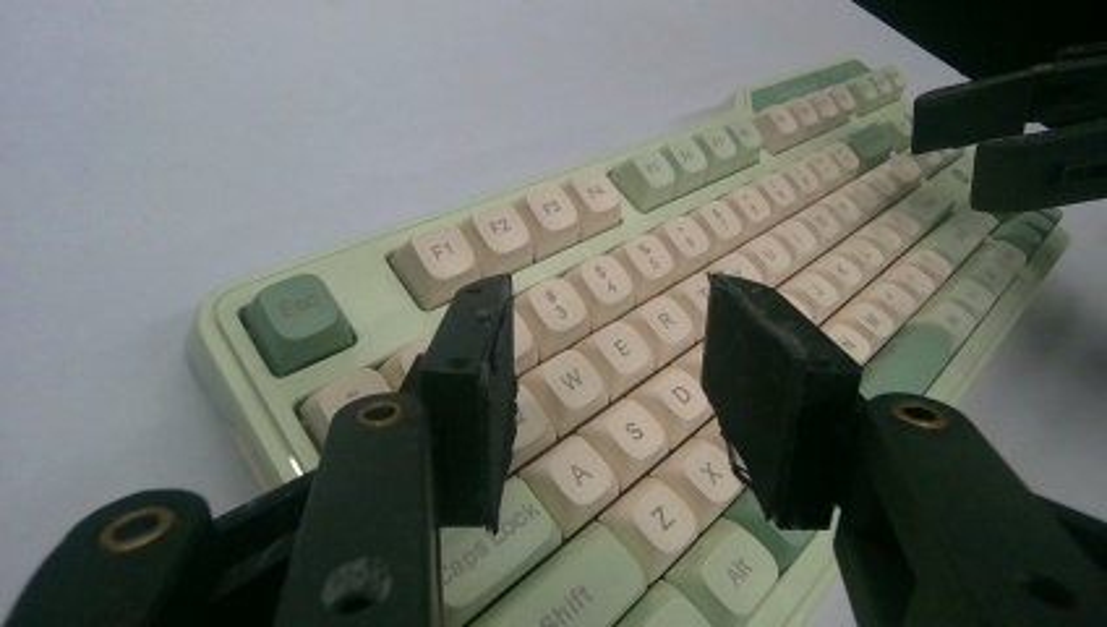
If you pull the keyboard seen at (781, 194) toward the centre of the photo, on which side of it are you, left or right?
Options: right | left

left

Does the green Esc key seen at (293, 320) come after or before the image centre in a left-to-right scan?
Options: after | before

before

